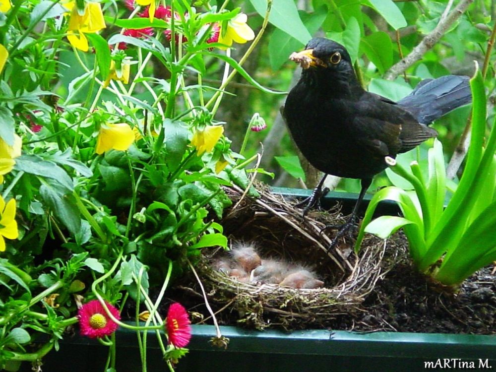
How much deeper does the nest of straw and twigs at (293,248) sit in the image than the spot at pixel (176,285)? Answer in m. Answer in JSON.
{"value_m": 0.112}
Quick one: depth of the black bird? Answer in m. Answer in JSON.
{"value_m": 0.804}
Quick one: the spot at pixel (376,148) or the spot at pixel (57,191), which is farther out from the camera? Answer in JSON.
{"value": "spot at pixel (376,148)"}
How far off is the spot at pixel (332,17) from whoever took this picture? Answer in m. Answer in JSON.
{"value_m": 0.861}
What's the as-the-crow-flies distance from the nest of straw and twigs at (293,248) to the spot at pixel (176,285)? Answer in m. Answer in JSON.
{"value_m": 0.146}
